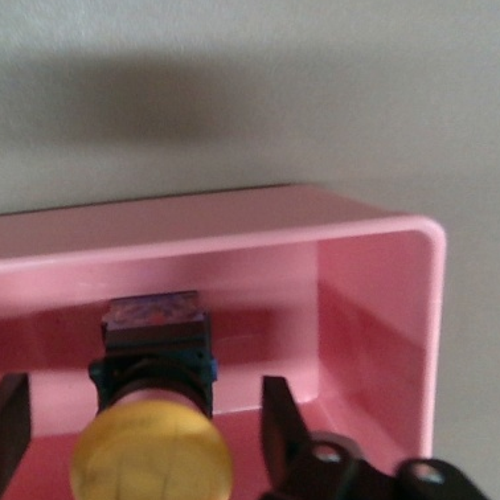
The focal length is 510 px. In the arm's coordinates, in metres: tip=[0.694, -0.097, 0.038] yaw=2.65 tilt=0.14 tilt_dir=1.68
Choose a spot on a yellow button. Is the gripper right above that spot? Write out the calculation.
Yellow button: pixel (151, 464)
Where the gripper would land: (149, 398)
Gap right in the image ~ -0.001 m
Gap up in the image ~ 0.012 m, ignoring height (the point only appears below the landing spot because of the viewpoint)
Image right, in the arm's axes = (cos(yaw), sin(yaw)) = (cos(2.65), sin(2.65)) = (-0.882, 0.472)
Image up, in the arm's axes = (-sin(yaw), cos(yaw)) = (-0.472, -0.882)
Move = gap right * image right + gap up * image up = -0.001 * (-0.882, 0.472) + 0.012 * (-0.472, -0.882) = (-0.005, -0.011) m
New position = tip + move = (0.694, -0.097) + (-0.005, -0.011) = (0.689, -0.108) m
Length of the move = sqrt((-0.005)**2 + (-0.011)**2) = 0.012 m
Lined up (within 0.02 m)? 0.012 < 0.02, so yes
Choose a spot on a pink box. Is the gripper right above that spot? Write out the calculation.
Pink box: pixel (316, 282)
Where the gripper would land: (149, 398)
Gap right in the image ~ 0.067 m
Gap up in the image ~ 0.022 m
Image right, in the arm's axes = (cos(yaw), sin(yaw)) = (cos(2.65), sin(2.65)) = (-0.882, 0.472)
Image up, in the arm's axes = (-sin(yaw), cos(yaw)) = (-0.472, -0.882)
Move = gap right * image right + gap up * image up = 0.067 * (-0.882, 0.472) + 0.022 * (-0.472, -0.882) = (-0.069, 0.012) m
New position = tip + move = (0.694, -0.097) + (-0.069, 0.012) = (0.625, -0.085) m
Length of the move = sqrt((-0.069)**2 + 0.012**2) = 0.070 m
Lined up (within 0.02 m)? 0.070 >= 0.02, so no
